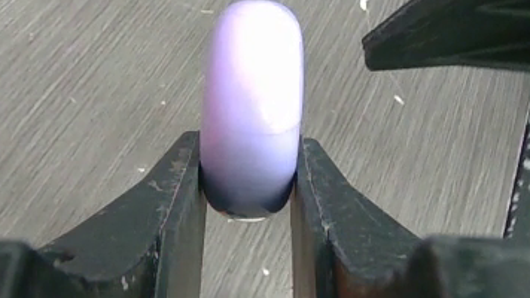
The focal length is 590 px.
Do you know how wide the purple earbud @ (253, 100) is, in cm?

1.9 centimeters

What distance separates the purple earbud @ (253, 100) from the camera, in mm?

110 millimeters

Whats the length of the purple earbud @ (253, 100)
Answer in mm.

45 millimeters

